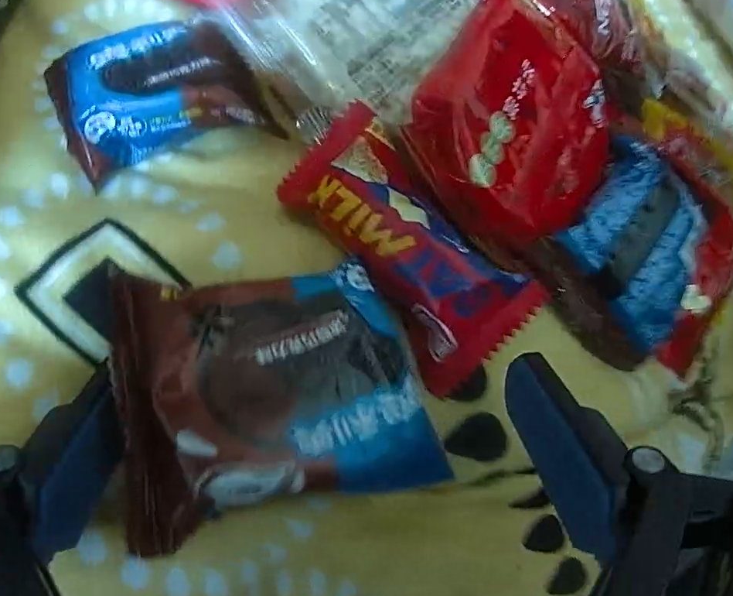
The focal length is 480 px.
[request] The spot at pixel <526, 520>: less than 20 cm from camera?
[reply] yes
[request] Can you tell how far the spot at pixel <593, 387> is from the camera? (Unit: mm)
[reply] 149 mm
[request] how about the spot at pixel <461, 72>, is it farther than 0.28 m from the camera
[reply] no
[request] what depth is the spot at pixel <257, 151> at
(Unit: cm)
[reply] 14.9 cm
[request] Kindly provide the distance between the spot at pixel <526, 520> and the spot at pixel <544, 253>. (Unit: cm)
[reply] 8.5 cm
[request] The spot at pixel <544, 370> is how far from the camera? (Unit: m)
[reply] 0.101 m
